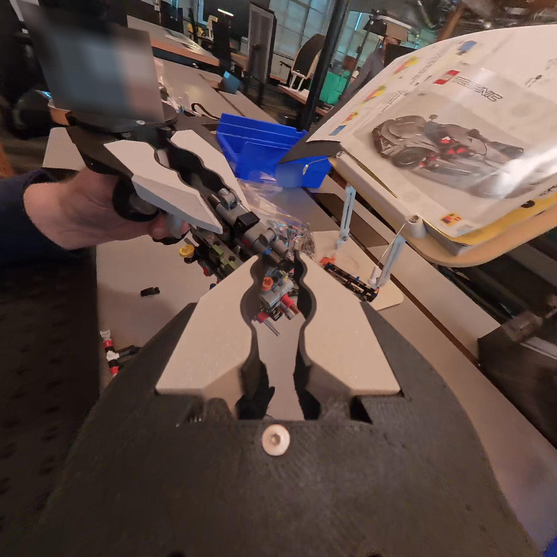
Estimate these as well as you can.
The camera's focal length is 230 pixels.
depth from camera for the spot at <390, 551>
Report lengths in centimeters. 3.7
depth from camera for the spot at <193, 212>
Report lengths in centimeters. 14.5
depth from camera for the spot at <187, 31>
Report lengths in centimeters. 472.3
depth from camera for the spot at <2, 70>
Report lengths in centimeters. 85.1
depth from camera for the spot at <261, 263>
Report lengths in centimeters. 12.6
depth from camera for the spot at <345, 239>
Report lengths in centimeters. 52.1
